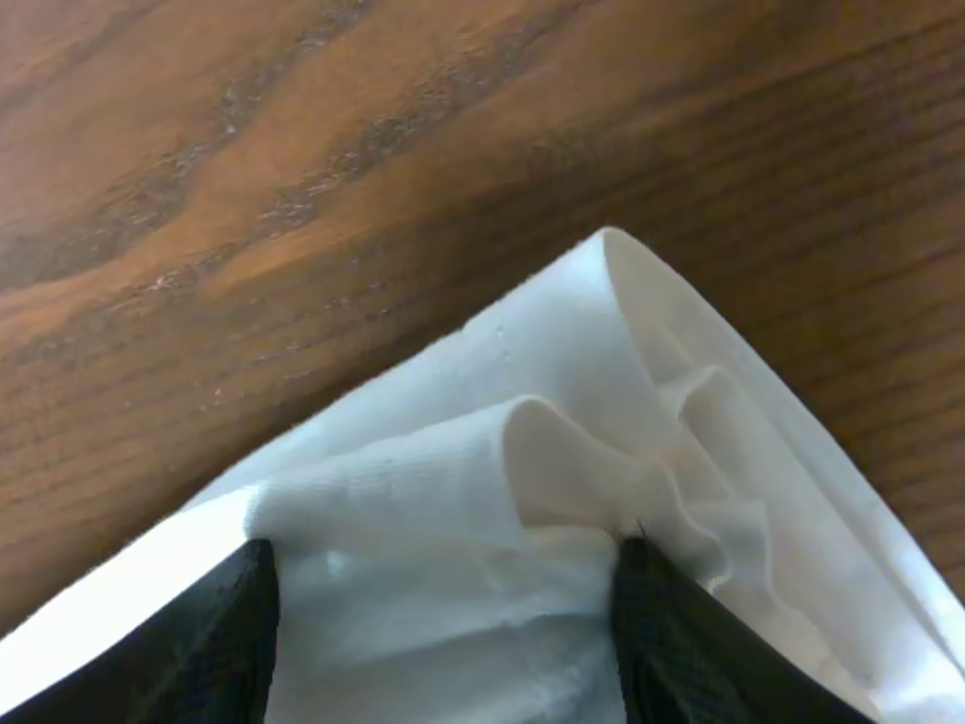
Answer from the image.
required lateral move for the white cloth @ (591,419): right
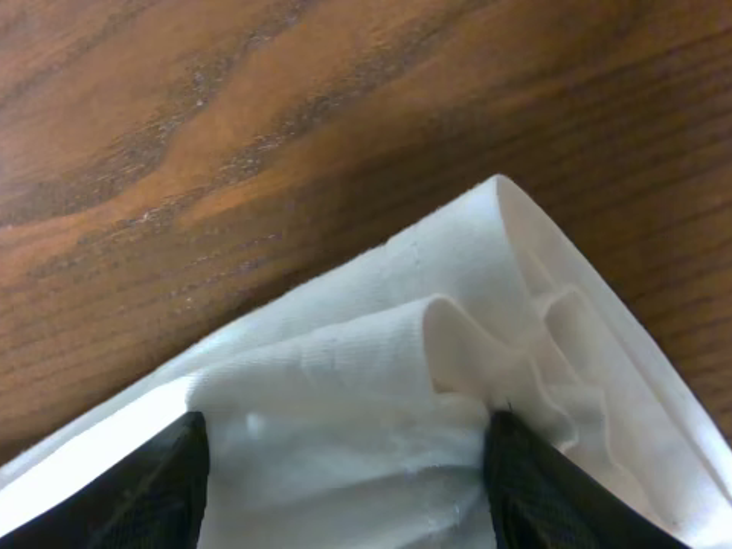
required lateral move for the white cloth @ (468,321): right
